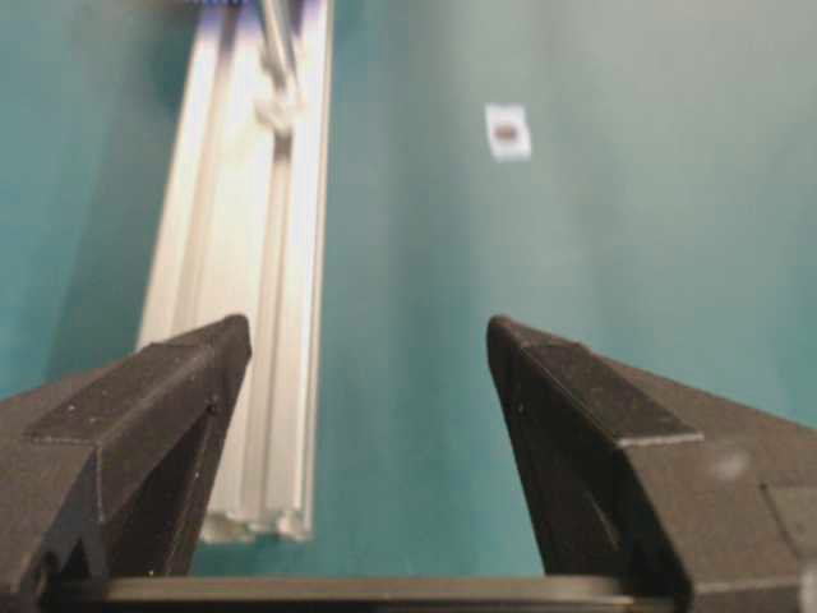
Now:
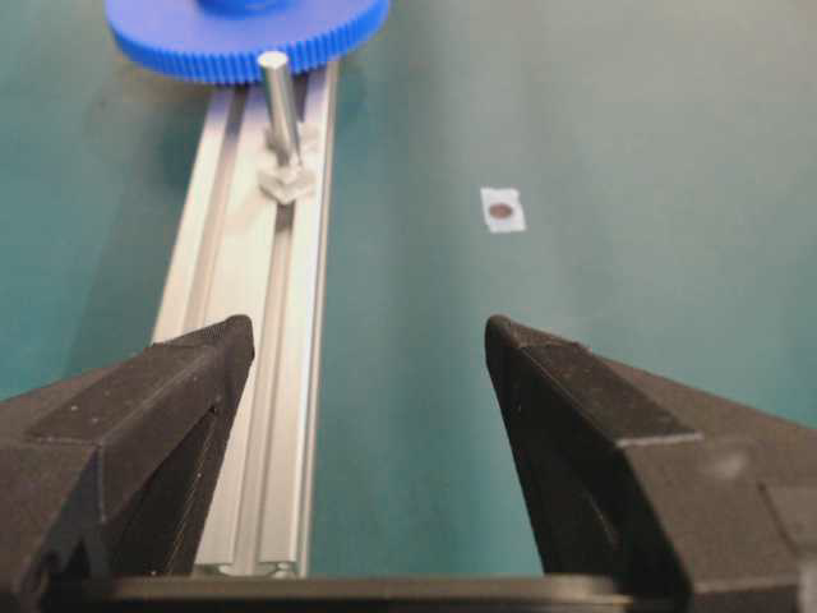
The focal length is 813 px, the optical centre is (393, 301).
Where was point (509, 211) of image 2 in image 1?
[515, 133]
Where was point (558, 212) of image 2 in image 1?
[565, 135]
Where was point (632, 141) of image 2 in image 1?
[644, 54]
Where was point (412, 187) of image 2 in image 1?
[414, 106]
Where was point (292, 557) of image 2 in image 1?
[297, 505]
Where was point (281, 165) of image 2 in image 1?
[278, 88]
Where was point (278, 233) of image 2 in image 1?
[276, 163]
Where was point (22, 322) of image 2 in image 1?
[18, 255]
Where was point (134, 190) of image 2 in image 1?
[125, 110]
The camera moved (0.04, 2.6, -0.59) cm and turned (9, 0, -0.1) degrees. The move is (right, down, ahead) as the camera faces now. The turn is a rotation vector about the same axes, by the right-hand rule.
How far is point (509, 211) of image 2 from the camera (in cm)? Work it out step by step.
Match in image 1: (515, 133)
Lens distortion: small
Corrected for the turn = (515, 133) rotated by (-9, 0, 0.1) degrees = (513, 263)
Parallax in y = 263 - 211 = 52 px
Pixels from centre = 263 - 301 = -38 px
Depth = (focal length * move down - pixels from centre * move ahead) / parallax = (813 * 2.6 - (-38) * (-0.59)) / 52 = (2113.8 - 22.42) / 52 = 2091.38 / 52 = 40.2 cm
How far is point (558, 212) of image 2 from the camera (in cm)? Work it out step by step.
Match in image 1: (565, 135)
Lens distortion: small
Corrected for the turn = (565, 135) rotated by (-9, 0, 0.1) degrees = (562, 265)
Parallax in y = 265 - 212 = 53 px
Pixels from centre = 265 - 301 = -36 px
Depth = (focal length * move down - pixels from centre * move ahead) / parallax = (813 * 2.6 - (-36) * (-0.59)) / 53 = (2113.8 - 21.24) / 53 = 2092.56 / 53 = 39.5 cm
